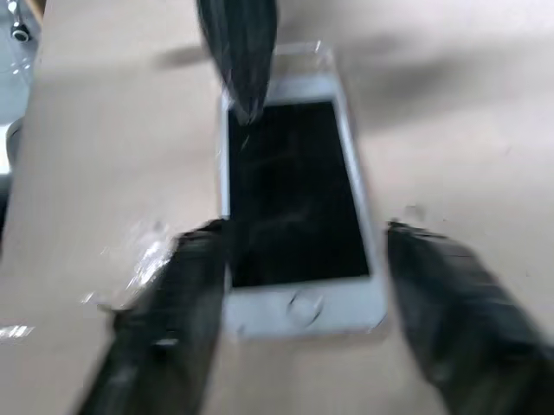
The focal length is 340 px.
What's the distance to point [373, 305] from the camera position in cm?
I'd estimate 11.6 cm.
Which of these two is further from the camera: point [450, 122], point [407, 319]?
Point [450, 122] is the farther one.
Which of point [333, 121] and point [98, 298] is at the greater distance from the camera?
Point [333, 121] is farther.
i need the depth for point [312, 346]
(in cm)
About 11.3 cm from the camera.
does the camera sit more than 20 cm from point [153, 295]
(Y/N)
N
